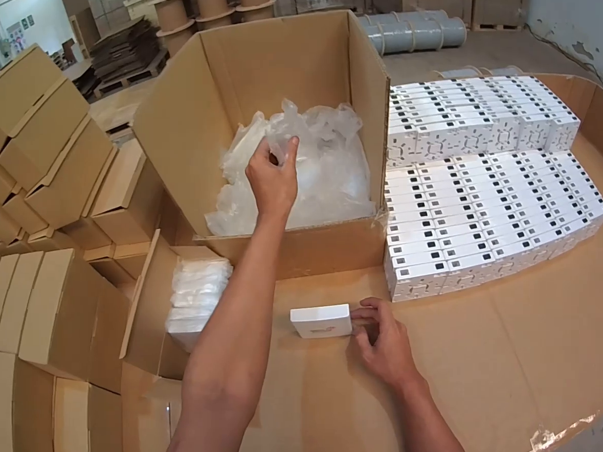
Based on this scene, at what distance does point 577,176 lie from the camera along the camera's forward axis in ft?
1.627

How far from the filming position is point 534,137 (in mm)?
544

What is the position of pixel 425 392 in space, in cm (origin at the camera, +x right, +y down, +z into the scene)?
(16.6, 23.9, 37.1)

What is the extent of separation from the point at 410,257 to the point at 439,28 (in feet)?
10.264

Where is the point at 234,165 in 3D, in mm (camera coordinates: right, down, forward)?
(-125, -110, 564)

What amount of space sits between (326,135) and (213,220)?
0.869ft

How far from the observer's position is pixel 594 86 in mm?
557

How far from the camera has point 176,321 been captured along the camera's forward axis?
17.78 inches

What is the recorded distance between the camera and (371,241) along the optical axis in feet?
1.627

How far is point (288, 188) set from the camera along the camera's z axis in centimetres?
43.5

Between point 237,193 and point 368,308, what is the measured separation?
289mm

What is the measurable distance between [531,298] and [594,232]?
0.269m

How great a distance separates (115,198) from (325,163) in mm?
403

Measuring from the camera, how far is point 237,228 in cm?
53.4

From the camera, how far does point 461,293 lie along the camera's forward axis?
0.509m

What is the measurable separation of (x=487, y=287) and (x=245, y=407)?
18.06 inches

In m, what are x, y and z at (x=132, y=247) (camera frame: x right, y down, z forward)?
(-0.342, 0.052, 0.570)

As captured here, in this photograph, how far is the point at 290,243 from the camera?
0.510 m
